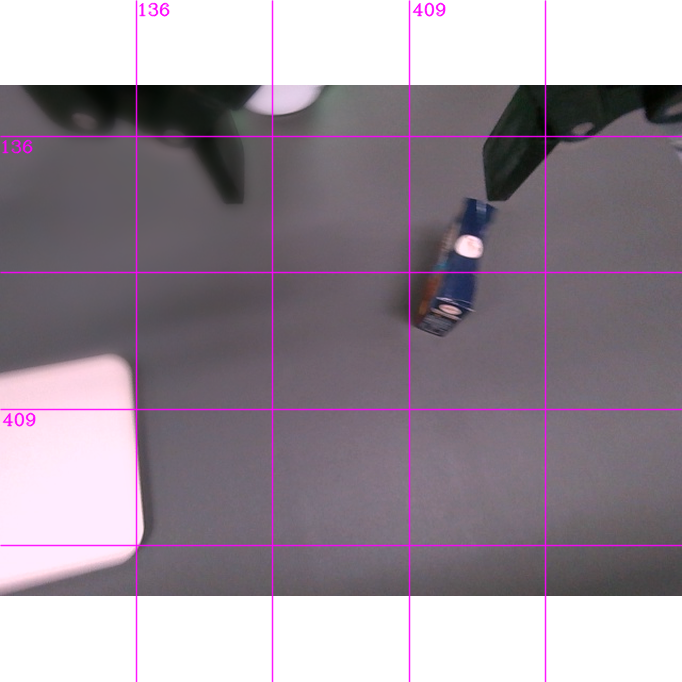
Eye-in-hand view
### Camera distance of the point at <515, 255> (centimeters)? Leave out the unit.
58.7

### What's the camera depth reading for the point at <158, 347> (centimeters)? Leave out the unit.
53.3

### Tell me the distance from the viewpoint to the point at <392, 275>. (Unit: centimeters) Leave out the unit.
57.5

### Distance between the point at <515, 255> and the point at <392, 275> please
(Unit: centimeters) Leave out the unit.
17.9

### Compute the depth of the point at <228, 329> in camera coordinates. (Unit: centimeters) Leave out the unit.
54.3

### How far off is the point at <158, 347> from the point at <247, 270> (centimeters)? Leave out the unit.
15.5

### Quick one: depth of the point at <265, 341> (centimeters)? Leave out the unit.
53.9

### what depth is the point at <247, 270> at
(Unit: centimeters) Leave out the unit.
57.2

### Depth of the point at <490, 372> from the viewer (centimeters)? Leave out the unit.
53.0

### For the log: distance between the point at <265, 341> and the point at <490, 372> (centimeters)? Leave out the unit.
29.3

